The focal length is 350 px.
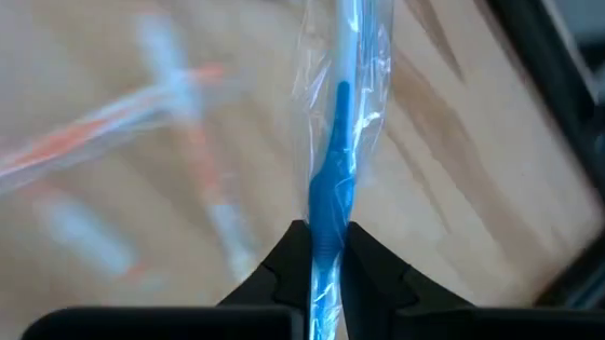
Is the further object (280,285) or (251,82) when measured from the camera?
(251,82)

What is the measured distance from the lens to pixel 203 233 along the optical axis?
21.4 centimetres

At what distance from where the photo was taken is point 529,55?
0.26m

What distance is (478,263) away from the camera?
0.28m

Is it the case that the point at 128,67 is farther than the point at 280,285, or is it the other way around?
the point at 128,67

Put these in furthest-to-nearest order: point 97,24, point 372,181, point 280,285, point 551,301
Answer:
1. point 551,301
2. point 372,181
3. point 97,24
4. point 280,285

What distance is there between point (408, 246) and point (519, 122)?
0.13 metres

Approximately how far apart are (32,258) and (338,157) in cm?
19.2

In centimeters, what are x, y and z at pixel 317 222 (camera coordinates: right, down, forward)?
(0.4, 1.5, 9.7)

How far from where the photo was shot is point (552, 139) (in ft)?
0.91

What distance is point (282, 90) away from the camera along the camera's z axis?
21.4cm

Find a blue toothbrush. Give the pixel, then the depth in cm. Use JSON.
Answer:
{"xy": [332, 186], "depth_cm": 9.9}

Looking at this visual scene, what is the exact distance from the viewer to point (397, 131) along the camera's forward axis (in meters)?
0.24

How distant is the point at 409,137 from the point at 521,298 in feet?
0.59

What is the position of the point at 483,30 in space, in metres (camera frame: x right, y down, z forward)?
(0.126, -0.097, 0.246)

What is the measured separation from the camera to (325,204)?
0.322 ft

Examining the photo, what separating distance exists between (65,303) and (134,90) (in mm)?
132

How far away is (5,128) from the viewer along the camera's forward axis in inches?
6.98
